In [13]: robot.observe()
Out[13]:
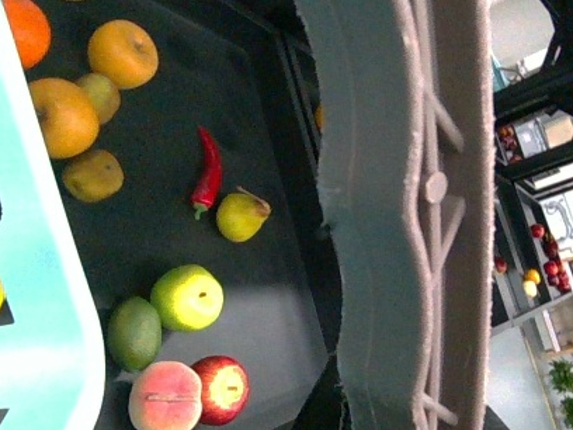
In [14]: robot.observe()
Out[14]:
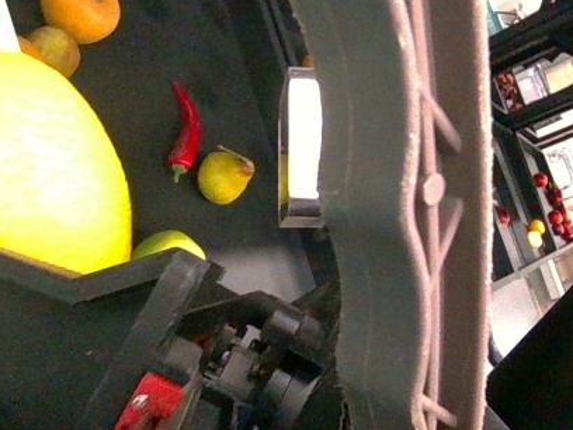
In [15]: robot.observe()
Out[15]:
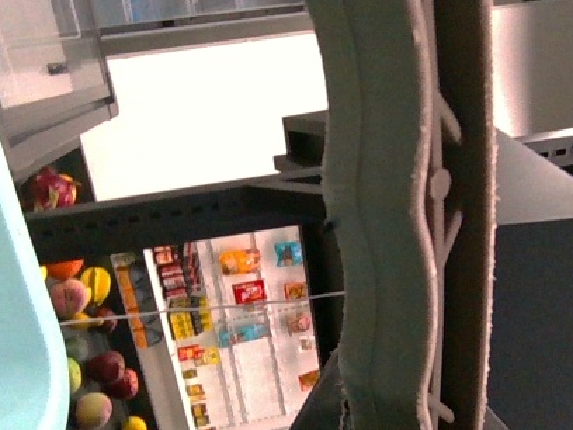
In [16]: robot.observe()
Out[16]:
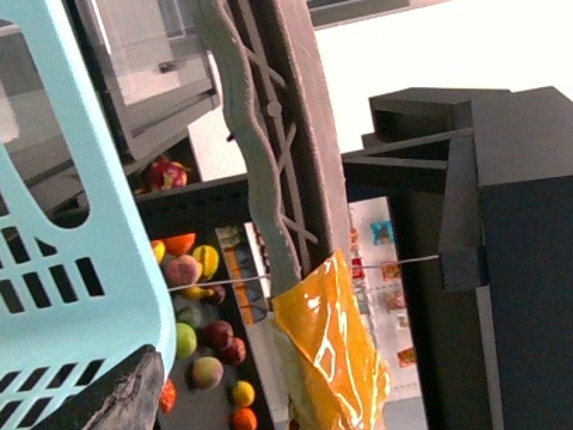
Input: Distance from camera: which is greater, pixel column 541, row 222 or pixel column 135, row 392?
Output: pixel column 541, row 222
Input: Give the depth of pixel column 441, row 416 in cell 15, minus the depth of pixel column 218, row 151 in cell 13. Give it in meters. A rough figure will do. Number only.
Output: -0.82
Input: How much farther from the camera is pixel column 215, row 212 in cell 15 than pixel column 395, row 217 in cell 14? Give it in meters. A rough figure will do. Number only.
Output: 0.64
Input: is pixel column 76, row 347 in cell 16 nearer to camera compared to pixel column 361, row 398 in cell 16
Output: No
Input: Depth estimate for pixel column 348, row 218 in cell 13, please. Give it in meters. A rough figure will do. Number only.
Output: 0.06
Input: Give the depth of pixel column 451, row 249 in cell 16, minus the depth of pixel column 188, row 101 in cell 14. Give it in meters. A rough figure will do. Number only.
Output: -0.44
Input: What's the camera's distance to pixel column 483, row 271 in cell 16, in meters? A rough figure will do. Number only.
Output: 0.36
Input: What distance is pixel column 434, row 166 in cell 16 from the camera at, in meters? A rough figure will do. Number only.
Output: 0.59
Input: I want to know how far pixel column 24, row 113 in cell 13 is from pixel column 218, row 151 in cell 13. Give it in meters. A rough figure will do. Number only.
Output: 0.66
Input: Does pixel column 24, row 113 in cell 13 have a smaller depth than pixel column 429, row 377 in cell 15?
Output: No
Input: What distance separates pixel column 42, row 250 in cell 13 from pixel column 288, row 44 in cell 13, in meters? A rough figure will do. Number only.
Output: 0.93
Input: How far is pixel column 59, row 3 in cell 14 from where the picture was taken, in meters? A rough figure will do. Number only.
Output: 0.63
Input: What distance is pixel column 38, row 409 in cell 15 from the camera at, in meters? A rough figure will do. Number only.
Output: 0.23
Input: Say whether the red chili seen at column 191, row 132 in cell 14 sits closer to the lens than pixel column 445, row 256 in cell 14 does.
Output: No
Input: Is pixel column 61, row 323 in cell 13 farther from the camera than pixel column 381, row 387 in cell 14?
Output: Yes
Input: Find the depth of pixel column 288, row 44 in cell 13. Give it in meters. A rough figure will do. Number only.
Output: 1.10
